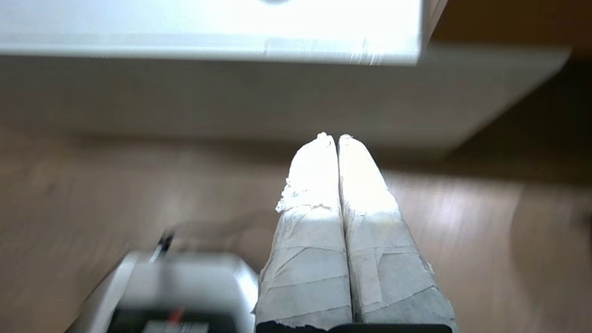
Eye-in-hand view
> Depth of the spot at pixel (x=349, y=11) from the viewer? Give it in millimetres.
417
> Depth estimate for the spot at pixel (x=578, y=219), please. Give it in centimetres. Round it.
88
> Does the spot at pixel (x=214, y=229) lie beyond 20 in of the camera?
Yes.
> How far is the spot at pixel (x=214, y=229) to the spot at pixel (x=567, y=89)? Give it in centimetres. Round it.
102
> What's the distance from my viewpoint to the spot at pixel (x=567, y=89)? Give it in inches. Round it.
37
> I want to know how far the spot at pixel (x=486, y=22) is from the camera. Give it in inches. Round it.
14
